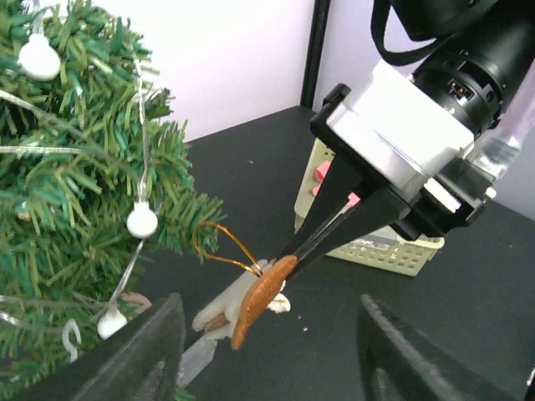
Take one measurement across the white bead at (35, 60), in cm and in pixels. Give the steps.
Physical size ≈ 1.5 cm
Edges: (23, 69), (53, 49)
Apparent size = √((53 - 23)² + (69 - 49)²) = 36 px
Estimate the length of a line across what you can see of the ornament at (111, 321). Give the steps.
Physical size ≈ 1.6 cm
Edges: (99, 334), (120, 313)
Apparent size = √((120 - 99)² + (334 - 313)²) = 30 px
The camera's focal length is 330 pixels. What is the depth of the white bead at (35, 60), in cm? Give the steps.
Distance from the camera = focal length × physical size / apparent size = 330 × 1.5 / 36 = 13.8 cm
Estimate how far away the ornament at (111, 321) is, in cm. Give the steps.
Distance from the camera = focal length × physical size / apparent size = 330 × 1.6 / 30 = 17.6 cm
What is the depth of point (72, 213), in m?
0.152
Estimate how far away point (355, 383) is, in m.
0.372
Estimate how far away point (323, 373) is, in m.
0.378
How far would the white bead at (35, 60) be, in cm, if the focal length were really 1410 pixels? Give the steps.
Distance from the camera = focal length × physical size / apparent size = 1410 × 1.5 / 36 = 58.8 cm
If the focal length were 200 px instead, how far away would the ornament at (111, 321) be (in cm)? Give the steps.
Distance from the camera = focal length × physical size / apparent size = 200 × 1.6 / 30 = 10.7 cm
